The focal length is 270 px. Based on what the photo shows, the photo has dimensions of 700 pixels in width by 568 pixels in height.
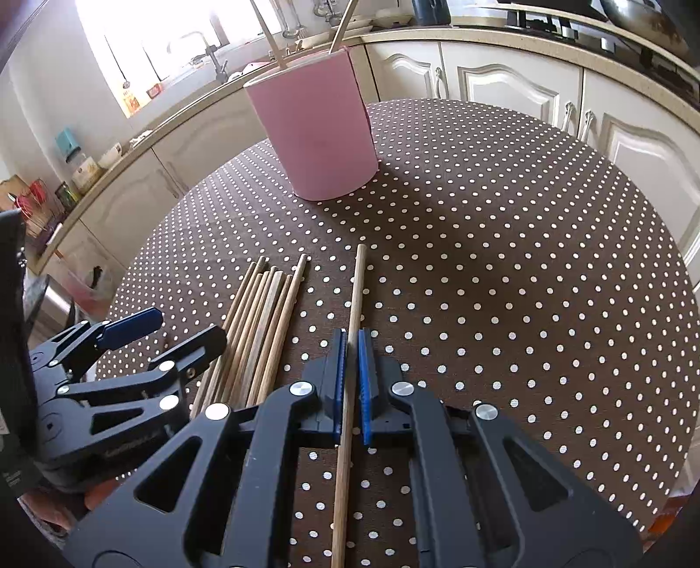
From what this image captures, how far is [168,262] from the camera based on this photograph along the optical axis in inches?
9.38

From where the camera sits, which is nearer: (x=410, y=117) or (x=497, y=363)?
(x=497, y=363)

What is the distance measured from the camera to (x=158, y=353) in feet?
0.544

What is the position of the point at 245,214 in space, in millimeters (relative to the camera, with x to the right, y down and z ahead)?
(-102, -52, 242)

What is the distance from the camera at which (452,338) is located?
0.122 meters

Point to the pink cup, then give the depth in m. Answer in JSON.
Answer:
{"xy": [316, 127], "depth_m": 0.170}

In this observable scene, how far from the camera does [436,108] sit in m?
0.289

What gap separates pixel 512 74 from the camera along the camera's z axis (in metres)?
0.411

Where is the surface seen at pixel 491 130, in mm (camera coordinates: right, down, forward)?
(147, -146, 230)

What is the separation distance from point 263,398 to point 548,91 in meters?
0.678

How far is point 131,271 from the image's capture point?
0.262 meters

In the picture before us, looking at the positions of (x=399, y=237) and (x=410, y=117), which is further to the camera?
(x=410, y=117)

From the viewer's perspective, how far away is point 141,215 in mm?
796

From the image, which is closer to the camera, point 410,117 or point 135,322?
point 135,322

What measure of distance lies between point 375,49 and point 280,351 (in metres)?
1.061

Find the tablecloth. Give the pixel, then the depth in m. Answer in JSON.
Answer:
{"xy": [502, 261], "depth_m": 0.138}

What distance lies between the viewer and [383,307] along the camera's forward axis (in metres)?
0.143

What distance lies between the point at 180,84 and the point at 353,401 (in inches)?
62.62

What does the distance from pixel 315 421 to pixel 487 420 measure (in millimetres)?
49
